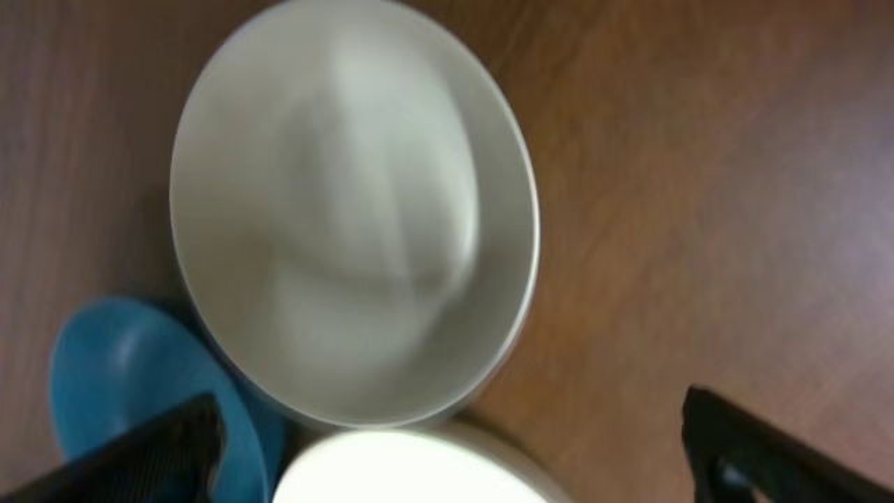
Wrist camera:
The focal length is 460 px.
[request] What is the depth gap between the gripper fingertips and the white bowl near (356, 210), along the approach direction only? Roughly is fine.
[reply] The along-axis distance from the fingertips to the white bowl near (356, 210) works out to 7 in.
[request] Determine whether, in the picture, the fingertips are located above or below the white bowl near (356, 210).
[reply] In the picture, the fingertips are below the white bowl near (356, 210).
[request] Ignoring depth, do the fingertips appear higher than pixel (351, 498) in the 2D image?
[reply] Yes.
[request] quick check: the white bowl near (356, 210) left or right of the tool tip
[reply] To line up with the white bowl near (356, 210), the gripper must shift left.
